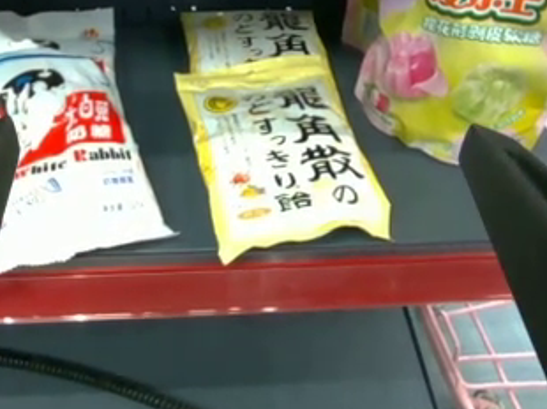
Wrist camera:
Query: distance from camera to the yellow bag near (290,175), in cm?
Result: The depth is 39.1 centimeters.
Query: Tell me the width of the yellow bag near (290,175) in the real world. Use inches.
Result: Probably around 4.4 inches.
